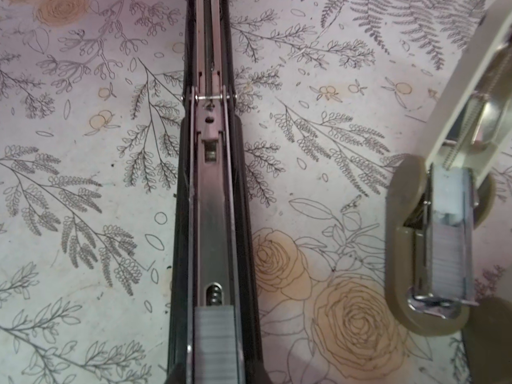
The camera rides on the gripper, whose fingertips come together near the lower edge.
If the gripper were to line up with the cream stapler at pixel (x=439, y=199), would it shift left or right? Reply in plain English.
The side of the gripper that the cream stapler at pixel (x=439, y=199) is on is the right.

how far forward must the claw go to be level with the cream stapler at pixel (x=439, y=199)
[cm] Reply in plain English.
Along where the gripper points, the separation between its tips and the cream stapler at pixel (x=439, y=199) is 3.9 cm.

How far above or below the gripper's pointing line does the cream stapler at pixel (x=439, y=199) sit in the in-hand camera? [cm] Reply in plain English.
The up/down offset of the cream stapler at pixel (x=439, y=199) from the tool axis, in the gripper frame, is 4.5 cm up.

